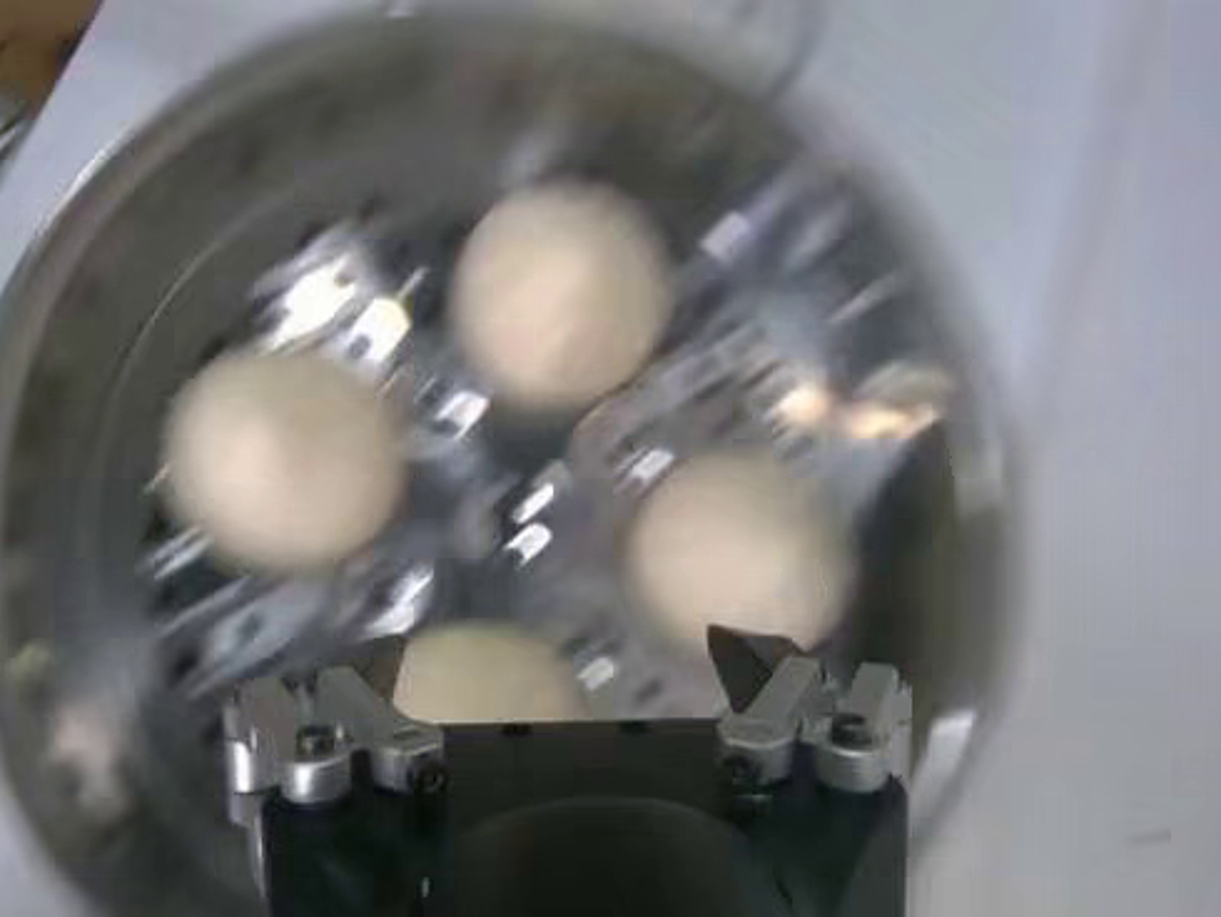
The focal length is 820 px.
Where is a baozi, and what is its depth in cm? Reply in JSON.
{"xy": [285, 459], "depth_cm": 25.2}
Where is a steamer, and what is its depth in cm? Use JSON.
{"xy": [36, 375], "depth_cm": 22.7}
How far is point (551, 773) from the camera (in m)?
0.153
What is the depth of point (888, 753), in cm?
15.0
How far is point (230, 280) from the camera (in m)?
0.289
